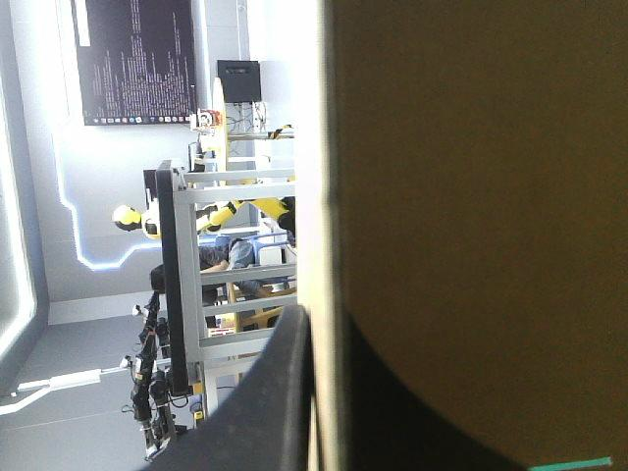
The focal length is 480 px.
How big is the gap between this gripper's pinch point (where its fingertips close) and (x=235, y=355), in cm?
195.8

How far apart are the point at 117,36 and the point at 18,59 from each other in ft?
3.60

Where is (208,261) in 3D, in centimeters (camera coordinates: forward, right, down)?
(461.8, -96.7, 47.8)

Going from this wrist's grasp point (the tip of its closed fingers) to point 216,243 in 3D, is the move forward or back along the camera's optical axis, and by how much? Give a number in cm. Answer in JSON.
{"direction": "forward", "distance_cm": 460.2}

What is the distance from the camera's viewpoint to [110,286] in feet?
19.81

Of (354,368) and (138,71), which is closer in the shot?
(354,368)

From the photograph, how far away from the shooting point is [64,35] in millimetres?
5516

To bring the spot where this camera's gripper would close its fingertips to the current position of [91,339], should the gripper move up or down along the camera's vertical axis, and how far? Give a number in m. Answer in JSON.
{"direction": "down", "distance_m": 1.388}

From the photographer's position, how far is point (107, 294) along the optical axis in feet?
19.79

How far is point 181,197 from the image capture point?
1655mm

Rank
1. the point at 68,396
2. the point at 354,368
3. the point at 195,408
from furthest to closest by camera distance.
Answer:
the point at 68,396, the point at 195,408, the point at 354,368

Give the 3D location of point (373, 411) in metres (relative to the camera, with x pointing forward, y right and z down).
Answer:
(0.072, 0.009, 0.030)

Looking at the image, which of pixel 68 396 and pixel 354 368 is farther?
pixel 68 396

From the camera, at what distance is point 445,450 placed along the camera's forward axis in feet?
0.20

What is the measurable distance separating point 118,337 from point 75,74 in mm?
3041

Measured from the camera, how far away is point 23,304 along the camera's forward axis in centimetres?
528.5

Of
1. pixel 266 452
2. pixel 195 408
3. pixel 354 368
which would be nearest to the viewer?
pixel 266 452

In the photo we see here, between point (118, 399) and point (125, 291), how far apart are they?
177.2 centimetres

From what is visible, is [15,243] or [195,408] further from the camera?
[15,243]

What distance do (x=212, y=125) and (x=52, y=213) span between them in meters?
3.37

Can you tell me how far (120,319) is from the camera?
5.86 m

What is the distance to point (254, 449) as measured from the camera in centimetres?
6.2

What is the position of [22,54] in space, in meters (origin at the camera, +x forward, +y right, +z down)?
(5.471, -3.212, -1.753)

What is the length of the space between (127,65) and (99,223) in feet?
6.26

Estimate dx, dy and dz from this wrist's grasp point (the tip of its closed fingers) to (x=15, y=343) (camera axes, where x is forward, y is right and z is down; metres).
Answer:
(4.877, -3.005, 1.322)

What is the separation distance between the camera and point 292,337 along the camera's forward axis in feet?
0.32

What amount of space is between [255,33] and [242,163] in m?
1.58
